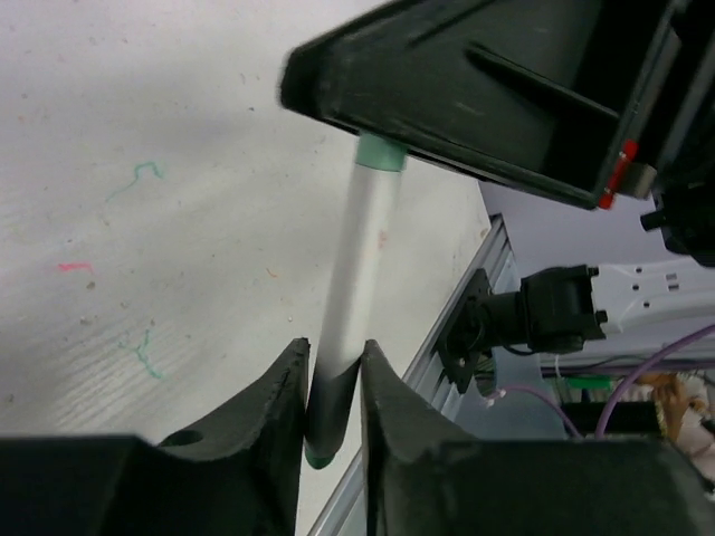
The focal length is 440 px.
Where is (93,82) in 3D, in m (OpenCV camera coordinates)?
(-0.125, -0.088, 0.199)

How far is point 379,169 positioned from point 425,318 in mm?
360

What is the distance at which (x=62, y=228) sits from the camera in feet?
0.58

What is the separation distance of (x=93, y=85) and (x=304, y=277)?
0.526 ft

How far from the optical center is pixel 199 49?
25.6 cm

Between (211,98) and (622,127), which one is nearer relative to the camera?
(622,127)

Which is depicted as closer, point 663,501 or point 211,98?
point 663,501

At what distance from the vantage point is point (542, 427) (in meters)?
0.74

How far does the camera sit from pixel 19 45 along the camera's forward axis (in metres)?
0.18

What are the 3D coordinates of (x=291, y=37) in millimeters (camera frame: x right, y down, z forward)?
(-57, -182, 337)

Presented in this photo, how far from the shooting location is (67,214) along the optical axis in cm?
18.0

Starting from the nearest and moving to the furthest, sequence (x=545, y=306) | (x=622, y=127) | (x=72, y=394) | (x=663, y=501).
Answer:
(x=663, y=501)
(x=622, y=127)
(x=72, y=394)
(x=545, y=306)

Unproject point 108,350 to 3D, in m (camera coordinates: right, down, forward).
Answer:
(-0.109, 0.034, 0.184)

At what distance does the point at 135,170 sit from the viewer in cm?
20.9

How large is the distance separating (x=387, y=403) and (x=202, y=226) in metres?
0.18

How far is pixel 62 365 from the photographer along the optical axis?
169 millimetres

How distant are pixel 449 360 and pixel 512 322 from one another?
0.09 m

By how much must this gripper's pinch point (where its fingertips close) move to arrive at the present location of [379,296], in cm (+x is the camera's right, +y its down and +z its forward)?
(2.1, -0.3, 23.4)

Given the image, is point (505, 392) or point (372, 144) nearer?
point (372, 144)

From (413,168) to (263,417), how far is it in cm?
44.5

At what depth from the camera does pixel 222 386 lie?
0.23 m

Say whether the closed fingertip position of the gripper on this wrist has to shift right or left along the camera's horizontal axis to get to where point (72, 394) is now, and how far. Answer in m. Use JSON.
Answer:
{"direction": "left", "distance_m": 0.108}

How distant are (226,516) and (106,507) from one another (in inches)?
1.08

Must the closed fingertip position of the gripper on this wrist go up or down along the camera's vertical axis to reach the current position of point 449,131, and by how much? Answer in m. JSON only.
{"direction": "up", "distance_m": 0.057}

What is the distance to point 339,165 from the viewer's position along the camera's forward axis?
0.36 metres

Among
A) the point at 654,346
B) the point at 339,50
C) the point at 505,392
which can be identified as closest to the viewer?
the point at 339,50

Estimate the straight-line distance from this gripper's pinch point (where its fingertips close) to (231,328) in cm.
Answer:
11.4
